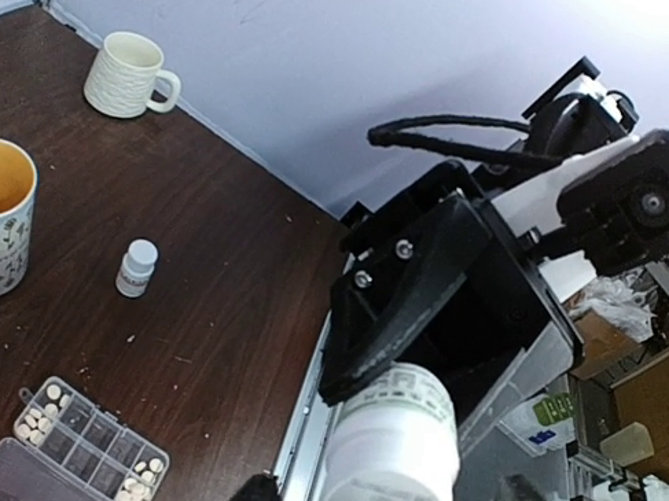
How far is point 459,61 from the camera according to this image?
0.599 metres

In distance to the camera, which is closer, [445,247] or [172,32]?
[445,247]

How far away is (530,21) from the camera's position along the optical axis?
53.7cm

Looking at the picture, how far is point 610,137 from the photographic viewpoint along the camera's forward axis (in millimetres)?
197

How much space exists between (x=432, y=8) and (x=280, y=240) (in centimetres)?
38.2

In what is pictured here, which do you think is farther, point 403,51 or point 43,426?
point 403,51

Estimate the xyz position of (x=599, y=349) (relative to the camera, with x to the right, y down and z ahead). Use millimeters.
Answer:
(513, 193, 782)

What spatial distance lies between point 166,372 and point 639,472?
2.701 metres

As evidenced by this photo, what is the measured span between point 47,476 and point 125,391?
0.365ft

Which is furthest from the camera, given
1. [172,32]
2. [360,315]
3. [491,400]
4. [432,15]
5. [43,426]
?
[172,32]

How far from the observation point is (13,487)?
0.274m

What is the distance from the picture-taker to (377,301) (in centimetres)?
16.5

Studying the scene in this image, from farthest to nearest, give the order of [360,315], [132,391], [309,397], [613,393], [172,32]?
[613,393] → [172,32] → [309,397] → [132,391] → [360,315]

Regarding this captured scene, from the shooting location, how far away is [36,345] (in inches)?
14.09

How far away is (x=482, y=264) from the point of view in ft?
0.521

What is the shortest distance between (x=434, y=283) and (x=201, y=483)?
0.347 m

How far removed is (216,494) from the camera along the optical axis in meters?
0.371

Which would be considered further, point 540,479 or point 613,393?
point 613,393

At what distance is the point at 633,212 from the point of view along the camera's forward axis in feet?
0.402

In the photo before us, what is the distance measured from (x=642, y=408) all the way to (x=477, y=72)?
8.715 ft

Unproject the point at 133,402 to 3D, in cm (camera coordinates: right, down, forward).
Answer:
(-18.6, 13.7, 38.4)

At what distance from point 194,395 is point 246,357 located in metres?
0.079

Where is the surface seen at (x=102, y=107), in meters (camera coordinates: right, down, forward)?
(-0.322, -0.194, 0.564)
